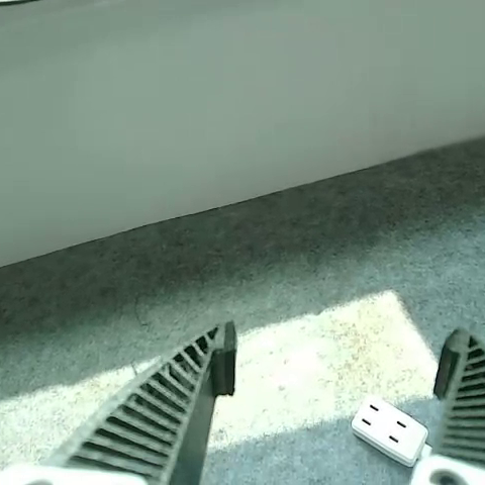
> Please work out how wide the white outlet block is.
1.2 in
